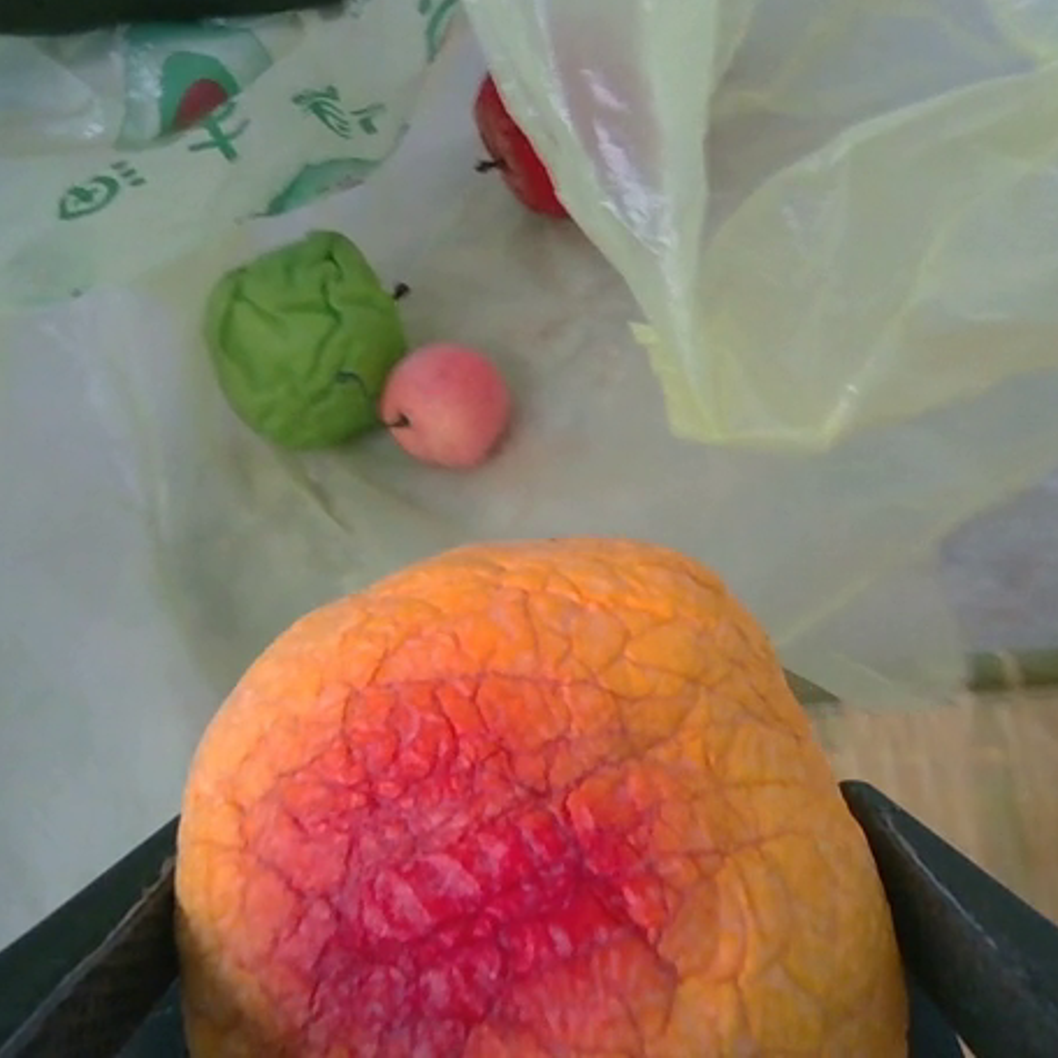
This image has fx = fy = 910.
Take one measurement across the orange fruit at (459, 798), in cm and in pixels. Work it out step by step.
Physical size ≈ 5.6 cm
Opposite edges: (184, 798), (843, 798)
Size in pixels = 843 - 184 = 659 px
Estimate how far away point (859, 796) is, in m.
0.086
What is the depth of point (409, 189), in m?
0.416
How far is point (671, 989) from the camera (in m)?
0.061
